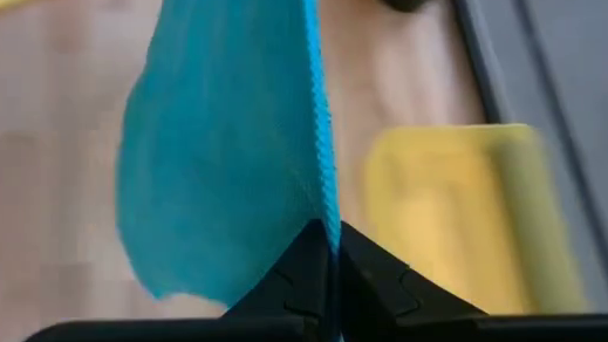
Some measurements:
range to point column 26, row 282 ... 320 millimeters.
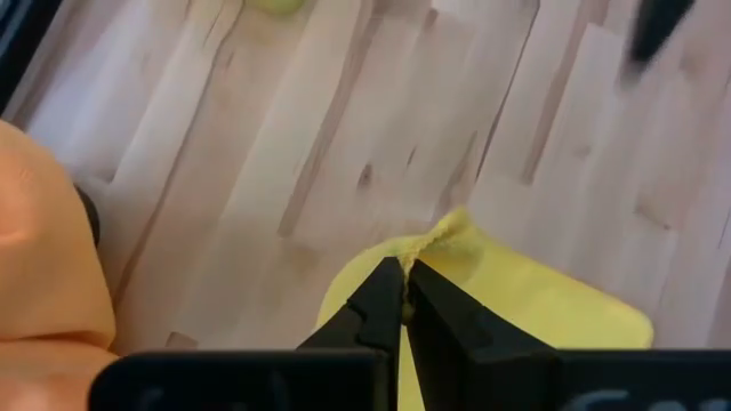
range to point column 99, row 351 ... 246 millimeters.
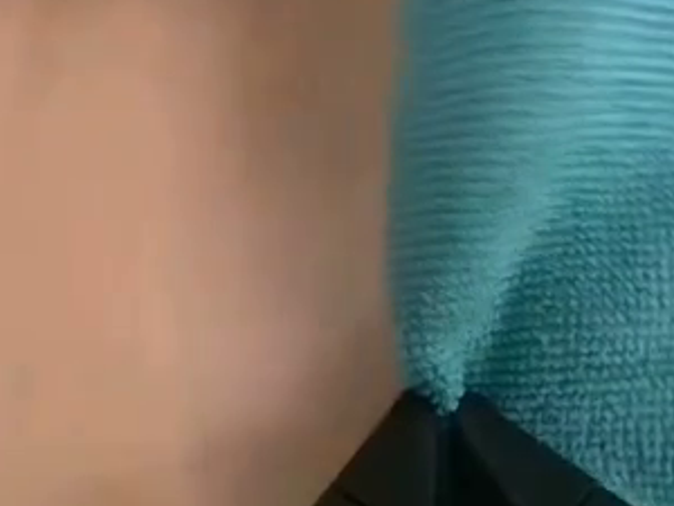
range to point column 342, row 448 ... 105 millimeters.
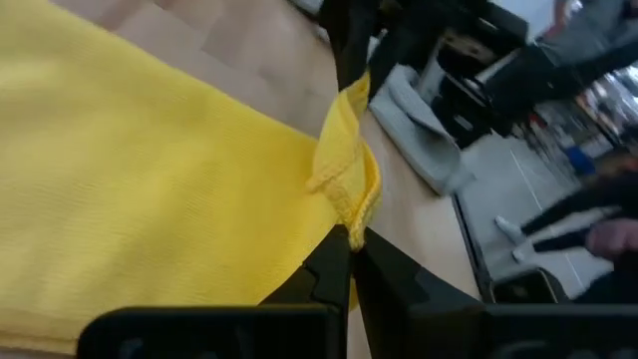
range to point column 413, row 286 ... 65 millimeters.
